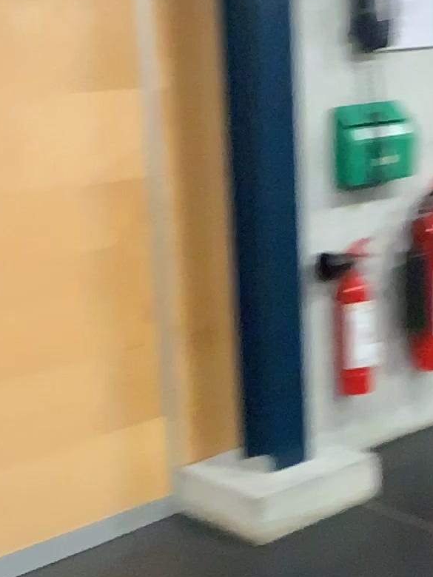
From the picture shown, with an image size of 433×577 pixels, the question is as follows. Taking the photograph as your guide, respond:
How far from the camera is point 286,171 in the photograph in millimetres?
3669

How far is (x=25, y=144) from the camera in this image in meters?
3.23

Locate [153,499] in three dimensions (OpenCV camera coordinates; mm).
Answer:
(-196, 659, 3680)

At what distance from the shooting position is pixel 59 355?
3.38 metres

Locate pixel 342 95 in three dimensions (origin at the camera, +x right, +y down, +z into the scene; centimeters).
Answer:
(41, -63, 385)

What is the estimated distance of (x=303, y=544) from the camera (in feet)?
11.3

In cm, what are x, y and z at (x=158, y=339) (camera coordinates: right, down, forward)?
(-17, 15, 357)

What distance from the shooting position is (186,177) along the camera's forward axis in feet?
11.3

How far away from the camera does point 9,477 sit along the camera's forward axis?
333cm

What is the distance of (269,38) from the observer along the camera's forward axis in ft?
11.7

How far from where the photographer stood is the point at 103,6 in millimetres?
3367

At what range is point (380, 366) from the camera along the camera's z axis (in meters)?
4.15
